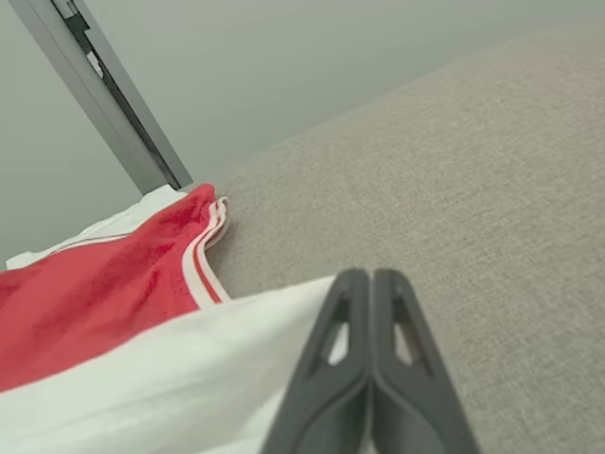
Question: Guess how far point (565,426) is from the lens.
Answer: 17.3 cm.

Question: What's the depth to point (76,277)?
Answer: 34.7 cm.

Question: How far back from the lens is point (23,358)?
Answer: 30.8 cm.

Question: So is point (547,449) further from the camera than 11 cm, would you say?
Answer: Yes.

